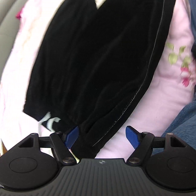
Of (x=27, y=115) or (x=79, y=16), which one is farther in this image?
(x=27, y=115)

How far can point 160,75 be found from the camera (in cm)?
19.1

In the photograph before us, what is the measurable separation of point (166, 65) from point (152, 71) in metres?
0.04

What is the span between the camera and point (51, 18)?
0.44 metres

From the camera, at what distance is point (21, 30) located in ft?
2.15

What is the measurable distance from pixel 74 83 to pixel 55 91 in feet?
0.24

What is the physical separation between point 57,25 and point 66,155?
50.7cm

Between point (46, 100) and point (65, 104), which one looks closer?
point (65, 104)

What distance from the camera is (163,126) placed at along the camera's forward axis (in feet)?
0.59

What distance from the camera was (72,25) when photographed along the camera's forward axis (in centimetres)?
34.5

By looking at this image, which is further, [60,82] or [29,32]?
[29,32]

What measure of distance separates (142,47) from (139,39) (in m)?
0.03

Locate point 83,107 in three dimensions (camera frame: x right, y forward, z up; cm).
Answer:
(-3.2, 25.0, -2.0)

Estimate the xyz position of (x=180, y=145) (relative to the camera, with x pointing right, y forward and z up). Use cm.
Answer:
(6.7, 6.8, -3.8)

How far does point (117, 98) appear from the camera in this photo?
0.670ft

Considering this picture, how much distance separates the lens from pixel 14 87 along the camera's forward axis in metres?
0.53

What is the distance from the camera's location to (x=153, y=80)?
0.20 m
